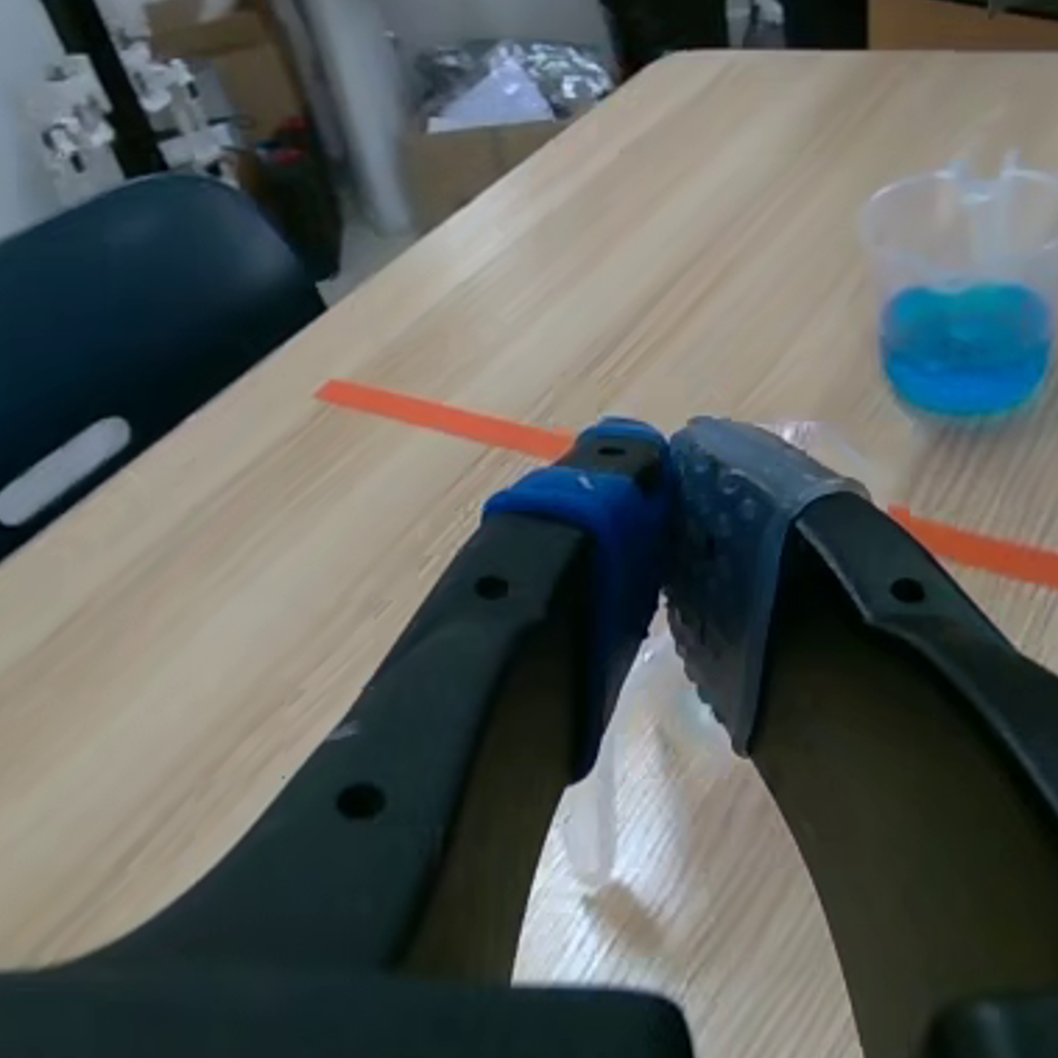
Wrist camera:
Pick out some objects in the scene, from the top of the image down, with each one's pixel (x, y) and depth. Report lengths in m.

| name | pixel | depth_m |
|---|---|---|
| cardboard box | [448, 171] | 2.471 |
| blue liquid | [978, 350] | 0.479 |
| clear plastic cup | [657, 685] | 0.414 |

